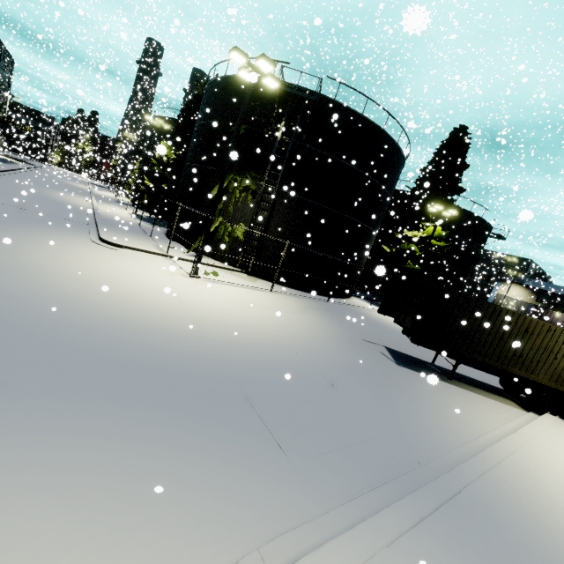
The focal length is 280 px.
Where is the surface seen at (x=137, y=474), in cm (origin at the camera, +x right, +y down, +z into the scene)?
(-193, 258, 378)

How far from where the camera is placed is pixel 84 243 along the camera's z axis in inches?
536

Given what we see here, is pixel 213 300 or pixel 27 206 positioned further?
pixel 27 206

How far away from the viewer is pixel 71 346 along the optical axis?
5871 millimetres

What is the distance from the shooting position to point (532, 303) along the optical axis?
46156mm

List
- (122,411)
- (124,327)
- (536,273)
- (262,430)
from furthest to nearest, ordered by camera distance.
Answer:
1. (536,273)
2. (124,327)
3. (262,430)
4. (122,411)

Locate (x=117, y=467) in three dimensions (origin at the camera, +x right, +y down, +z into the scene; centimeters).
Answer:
(-220, 248, 378)

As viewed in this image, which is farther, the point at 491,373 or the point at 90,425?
the point at 491,373

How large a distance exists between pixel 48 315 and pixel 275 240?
13821mm

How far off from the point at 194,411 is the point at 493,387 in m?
14.9

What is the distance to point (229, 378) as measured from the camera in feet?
22.0

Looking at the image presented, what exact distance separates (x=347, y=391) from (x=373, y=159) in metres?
17.0

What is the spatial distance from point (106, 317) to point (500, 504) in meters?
9.58

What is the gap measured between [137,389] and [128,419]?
78 centimetres

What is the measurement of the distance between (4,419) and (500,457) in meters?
9.86

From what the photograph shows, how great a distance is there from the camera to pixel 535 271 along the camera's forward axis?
64.4 metres

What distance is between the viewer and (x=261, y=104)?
1802cm

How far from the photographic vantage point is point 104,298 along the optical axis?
8.60 m

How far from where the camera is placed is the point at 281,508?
4004 millimetres

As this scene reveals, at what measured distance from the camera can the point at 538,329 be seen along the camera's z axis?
11305 mm

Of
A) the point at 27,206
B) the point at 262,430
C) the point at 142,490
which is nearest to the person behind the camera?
the point at 142,490

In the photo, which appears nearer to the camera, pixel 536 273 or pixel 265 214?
pixel 265 214

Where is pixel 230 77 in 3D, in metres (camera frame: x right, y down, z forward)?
(-3.49, -13.82, 19.11)
